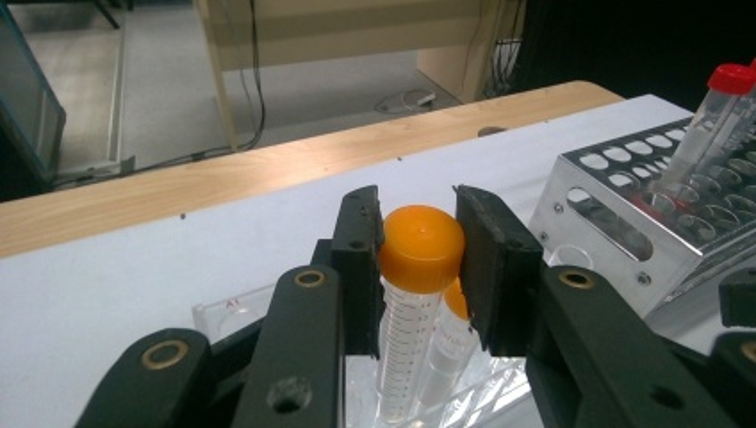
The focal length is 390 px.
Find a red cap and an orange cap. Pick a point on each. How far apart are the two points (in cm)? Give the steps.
Red cap: pixel (733, 77), depth: about 22.7 cm
Orange cap: pixel (423, 245), depth: about 9.9 cm
Offset in the image plane: about 21.7 cm
Depth offset = 22.7 - 9.9 = 12.8 cm
Distance = sqrt(offset in the image plane^2 + depth offset^2) = sqrt(21.7^2 + 12.8^2) = 25.2 cm
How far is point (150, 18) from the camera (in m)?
2.87
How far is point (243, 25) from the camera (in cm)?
126.6
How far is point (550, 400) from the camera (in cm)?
6.8
